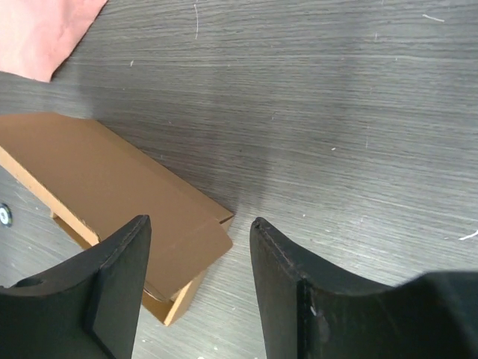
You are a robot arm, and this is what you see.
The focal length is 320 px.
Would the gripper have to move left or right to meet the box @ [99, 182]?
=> left
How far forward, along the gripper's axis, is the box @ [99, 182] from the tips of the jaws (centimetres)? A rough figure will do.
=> 8 centimeters
